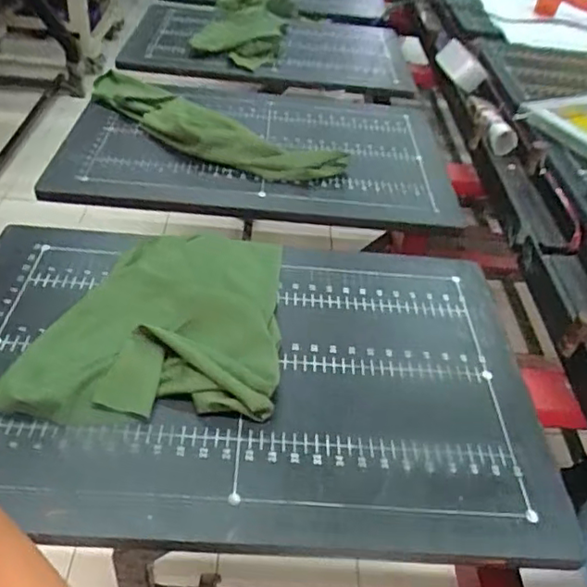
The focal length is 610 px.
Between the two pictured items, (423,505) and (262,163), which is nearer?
(423,505)

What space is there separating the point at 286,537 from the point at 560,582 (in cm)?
104.9

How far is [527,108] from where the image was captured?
3.679 ft

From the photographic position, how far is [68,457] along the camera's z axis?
1.698ft

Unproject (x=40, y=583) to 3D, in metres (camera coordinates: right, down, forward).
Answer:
(-0.139, 0.160, 0.335)

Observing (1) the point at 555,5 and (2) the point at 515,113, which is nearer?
(2) the point at 515,113

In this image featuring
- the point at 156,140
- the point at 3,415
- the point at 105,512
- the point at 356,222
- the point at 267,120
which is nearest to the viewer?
the point at 105,512

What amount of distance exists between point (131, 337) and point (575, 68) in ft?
3.86

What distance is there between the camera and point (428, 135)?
1018 mm

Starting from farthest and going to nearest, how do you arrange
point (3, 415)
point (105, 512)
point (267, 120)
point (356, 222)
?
point (267, 120) → point (356, 222) → point (3, 415) → point (105, 512)

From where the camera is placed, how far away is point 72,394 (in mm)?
548

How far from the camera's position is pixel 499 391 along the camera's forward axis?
630 millimetres

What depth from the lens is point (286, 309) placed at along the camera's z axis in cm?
68.3

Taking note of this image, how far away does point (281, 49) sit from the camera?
1.23m

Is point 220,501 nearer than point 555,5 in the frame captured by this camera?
Yes

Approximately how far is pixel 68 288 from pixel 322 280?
0.29 metres

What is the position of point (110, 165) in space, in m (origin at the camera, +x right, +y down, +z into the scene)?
(-0.259, -0.182, 0.864)

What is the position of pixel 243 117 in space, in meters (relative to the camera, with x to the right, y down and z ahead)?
(-0.085, -0.299, 1.032)

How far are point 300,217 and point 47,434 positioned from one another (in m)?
0.43

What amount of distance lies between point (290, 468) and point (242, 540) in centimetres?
7.5

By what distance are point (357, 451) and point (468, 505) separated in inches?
4.02

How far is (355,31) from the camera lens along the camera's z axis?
1420 millimetres

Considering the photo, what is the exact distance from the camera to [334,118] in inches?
40.58
